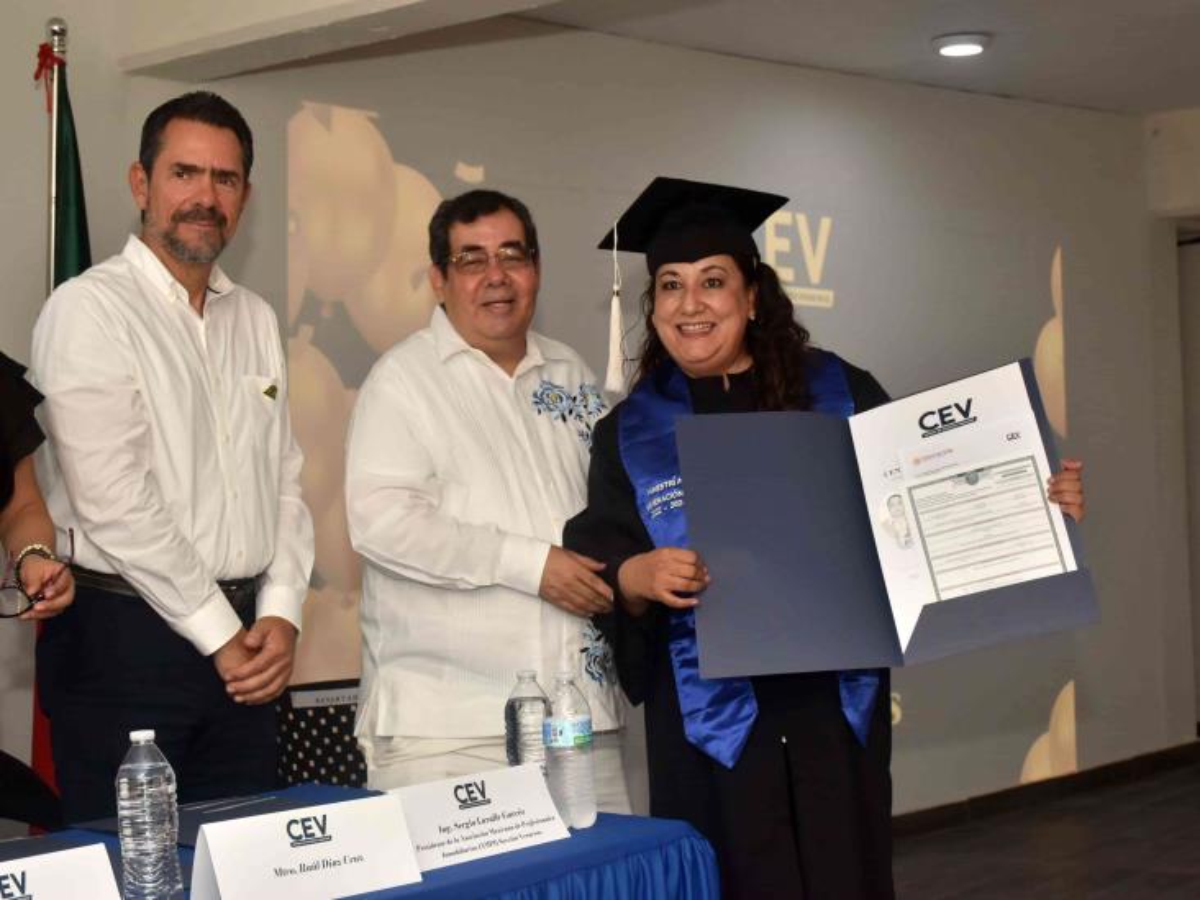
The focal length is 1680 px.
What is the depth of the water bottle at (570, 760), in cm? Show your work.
Endpoints: (565, 671), (574, 830)
Real span: about 24.1 cm
Span in pixels = sqrt((574 - 565)^2 + (830 - 671)^2) = 159 px
Depth = focal length * real span / span in pixels = 1680 * 24.1 / 159 = 254.6 cm
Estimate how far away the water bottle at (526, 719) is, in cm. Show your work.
Endpoints: (528, 670), (523, 765)
Real span: about 15.3 cm
Span in pixels = sqrt((528 - 523)^2 + (765 - 670)^2) = 95 px
Depth = focal length * real span / span in pixels = 1680 * 15.3 / 95 = 270.6 cm
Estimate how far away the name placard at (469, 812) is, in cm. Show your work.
Endpoints: (409, 833), (553, 799)
Real span: about 20.8 cm
Span in pixels = sqrt((553 - 409)^2 + (833 - 799)^2) = 148 px
Depth = focal length * real span / span in pixels = 1680 * 20.8 / 148 = 236.1 cm
